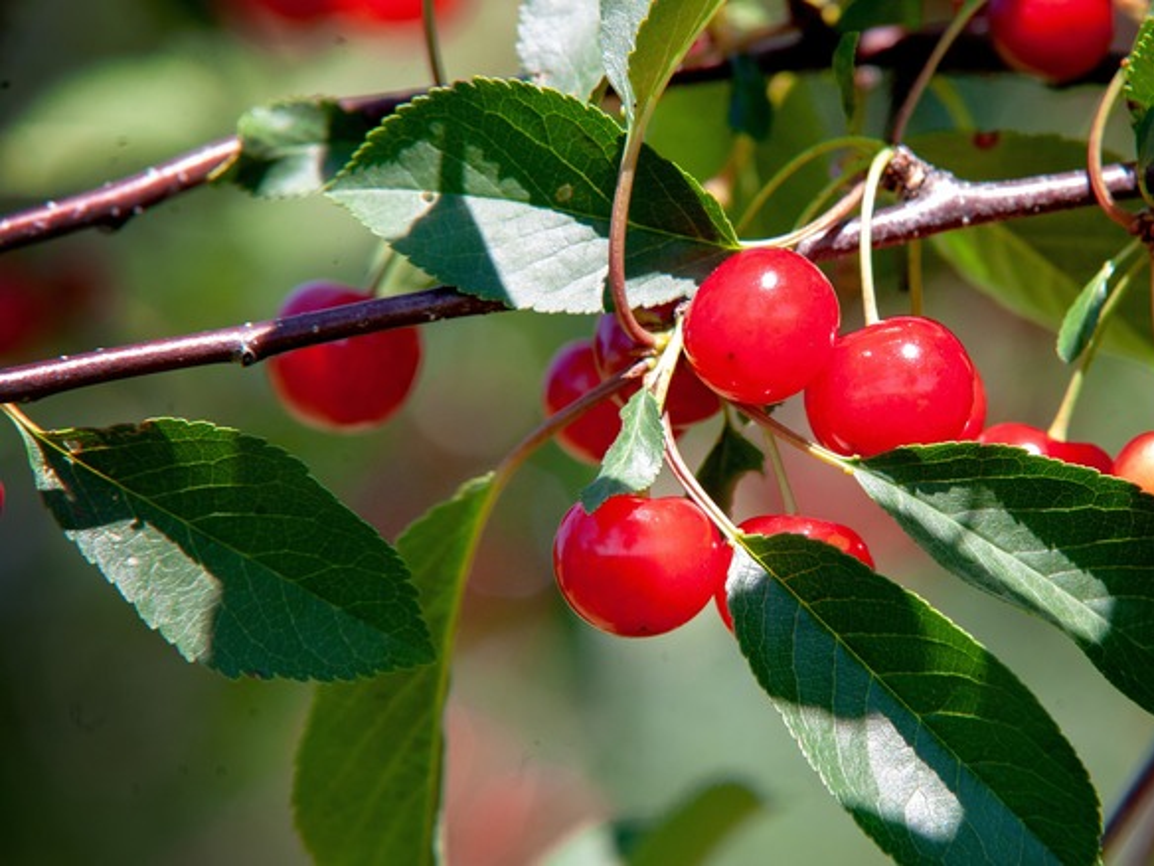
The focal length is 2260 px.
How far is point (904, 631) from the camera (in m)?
0.224
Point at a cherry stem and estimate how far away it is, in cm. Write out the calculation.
Position in the image: (866, 232)
Edges: (866, 321), (880, 151)
Apparent span = √((880 - 866)² + (321 - 151)²) = 171 px
Actual span ≈ 1.9 cm
Distance from the camera = focal length · actual span / apparent span = 2260 · 1.9 / 171 = 25.1 cm
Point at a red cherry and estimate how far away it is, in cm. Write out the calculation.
Position in the image: (639, 564)
Edges: (554, 566), (728, 560)
Apparent span = √((728 - 554)² + (566 - 560)²) = 174 px
Actual span ≈ 1.8 cm
Distance from the camera = focal length · actual span / apparent span = 2260 · 1.8 / 174 = 23.4 cm
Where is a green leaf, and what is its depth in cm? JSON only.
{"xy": [1089, 574], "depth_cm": 22.2}
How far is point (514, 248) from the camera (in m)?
0.239
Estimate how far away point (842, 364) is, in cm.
22.9
